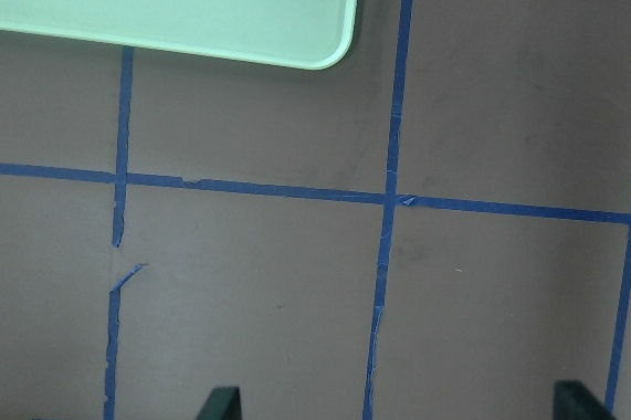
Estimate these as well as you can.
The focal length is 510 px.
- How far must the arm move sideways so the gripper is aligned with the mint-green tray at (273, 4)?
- 87 mm to the left.
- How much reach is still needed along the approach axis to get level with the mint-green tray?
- 311 mm.
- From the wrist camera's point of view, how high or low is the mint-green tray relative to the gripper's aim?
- 208 mm up.
